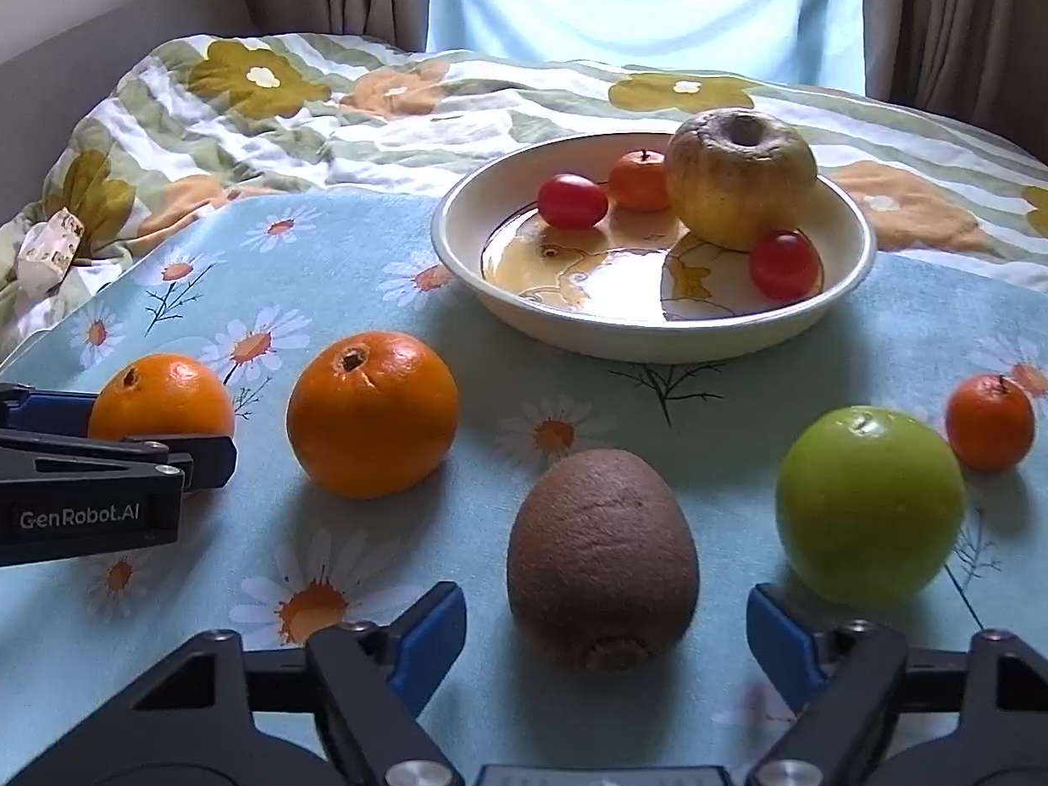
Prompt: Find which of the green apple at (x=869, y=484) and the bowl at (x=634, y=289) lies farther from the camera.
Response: That would be the bowl.

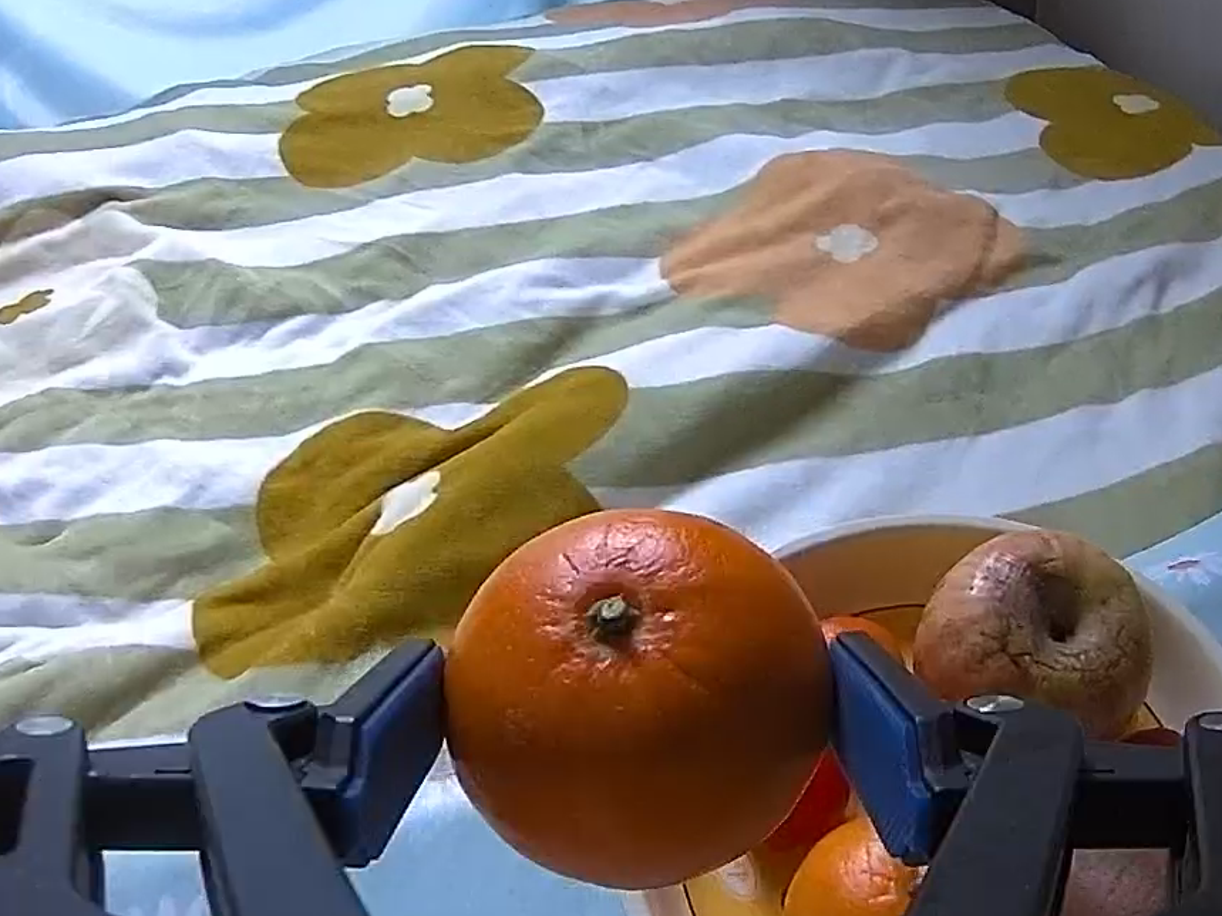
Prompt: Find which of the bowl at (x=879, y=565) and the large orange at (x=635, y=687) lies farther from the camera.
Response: That would be the bowl.

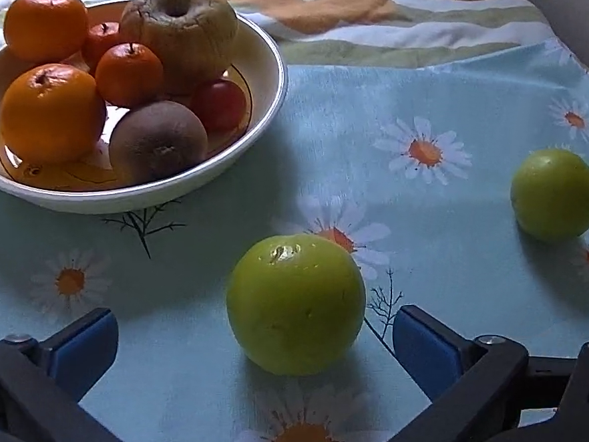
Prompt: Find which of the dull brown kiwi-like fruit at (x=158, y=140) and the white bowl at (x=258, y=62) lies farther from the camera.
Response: That would be the white bowl.

